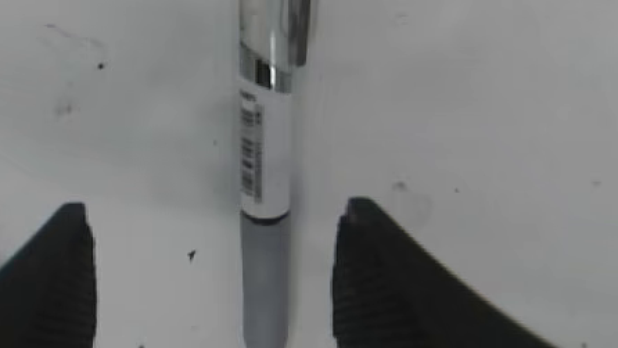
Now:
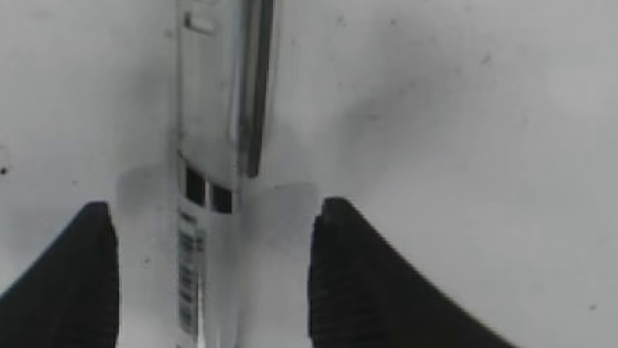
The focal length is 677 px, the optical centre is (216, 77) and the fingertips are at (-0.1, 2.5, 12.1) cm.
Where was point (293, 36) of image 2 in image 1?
out of view
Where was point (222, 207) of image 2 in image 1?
[276, 87]
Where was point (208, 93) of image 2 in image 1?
out of view
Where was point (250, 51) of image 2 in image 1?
out of view
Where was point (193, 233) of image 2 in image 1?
[252, 109]
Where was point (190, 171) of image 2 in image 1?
[250, 56]
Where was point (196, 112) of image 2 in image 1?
[254, 8]
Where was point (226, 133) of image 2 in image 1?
[279, 24]
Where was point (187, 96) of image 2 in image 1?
out of view
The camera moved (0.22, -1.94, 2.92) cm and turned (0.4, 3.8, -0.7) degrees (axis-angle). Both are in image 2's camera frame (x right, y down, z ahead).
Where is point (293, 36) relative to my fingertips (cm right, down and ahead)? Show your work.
Same point in image 1: out of view, so can't triangulate
Depth ≈ 11.6 cm
Right of the camera = (x − centre x) × depth ÷ focal length = (293 − 216) × 11.6 ÷ 677 = 1.3 cm
Down from the camera = (y − centre y) × depth ÷ focal length = (36 − 77) × 11.6 ÷ 677 = -0.7 cm
Offset = (right, down, depth) − fingertips = (1.3, -0.7, 11.6) − (-0.1, 2.5, 12.1) = (1.4, -3.2, -0.5) cm
Between the fingers? no
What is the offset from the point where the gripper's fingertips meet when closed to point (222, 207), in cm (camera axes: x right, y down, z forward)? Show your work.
Same point in image 1: (276, 87)
Lens distortion: small
Corrected for the turn = (276, 87) rotated by (-0.4, -3.8, 0.7) degrees = (231, 92)
Disparity in y = 92 − 207 = -115 px
Pixels from centre = 92 − 77 = 15 px
Depth = (focal length × move down − pixels from centre × move ahead) ÷ disparity = (677 × (-1.94) − 15 × 2.92) ÷ (-115) = (-1313.38 − 43.8) ÷ (-115) = -1357.18 ÷ (-115) = 11.8 cm
Right of the camera = (x − centre x) × depth ÷ focal length = (222 − 216) × 11.8 ÷ 677 = 0.1 cm
Down from the camera = (y − centre y) × depth ÷ focal length = (207 − 77) × 11.8 ÷ 677 = 2.3 cm
Offset = (right, down, depth) − fingertips = (0.1, 2.3, 11.8) − (-0.1, 2.5, 12.1) = (0.2, -0.2, -0.3) cm
Between the fingers? yes
